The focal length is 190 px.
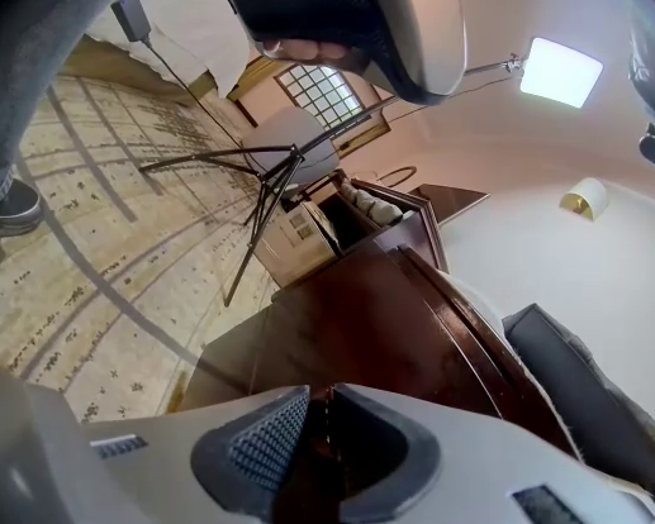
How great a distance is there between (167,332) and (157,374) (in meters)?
0.091

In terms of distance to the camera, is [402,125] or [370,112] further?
[402,125]

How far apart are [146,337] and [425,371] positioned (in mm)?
439

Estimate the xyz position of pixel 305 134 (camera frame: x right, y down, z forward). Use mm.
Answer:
(-171, -1070, 1465)

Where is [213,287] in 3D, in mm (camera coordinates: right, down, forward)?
(-331, 70, 500)

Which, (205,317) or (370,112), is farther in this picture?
(370,112)

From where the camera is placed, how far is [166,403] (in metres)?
0.218

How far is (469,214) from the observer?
1144 millimetres

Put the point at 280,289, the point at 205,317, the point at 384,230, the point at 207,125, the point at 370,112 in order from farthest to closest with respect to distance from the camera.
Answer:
the point at 207,125 > the point at 280,289 > the point at 384,230 > the point at 370,112 > the point at 205,317

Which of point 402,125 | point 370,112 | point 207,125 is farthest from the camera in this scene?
point 402,125

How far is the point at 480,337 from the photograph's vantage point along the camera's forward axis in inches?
4.08

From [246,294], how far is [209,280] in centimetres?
15.2

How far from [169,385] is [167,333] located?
0.351ft

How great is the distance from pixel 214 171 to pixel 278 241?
56.4cm

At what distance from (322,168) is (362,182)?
58.2 cm

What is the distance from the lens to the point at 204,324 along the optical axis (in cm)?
40.3

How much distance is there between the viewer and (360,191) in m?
1.123

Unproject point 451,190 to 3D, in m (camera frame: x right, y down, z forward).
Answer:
(0.794, -0.473, 1.095)

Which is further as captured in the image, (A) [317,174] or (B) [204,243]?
(A) [317,174]

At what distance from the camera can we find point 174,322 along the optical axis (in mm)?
332

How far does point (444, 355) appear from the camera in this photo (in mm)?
112

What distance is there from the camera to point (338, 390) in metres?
0.086

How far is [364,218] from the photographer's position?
87.6 centimetres
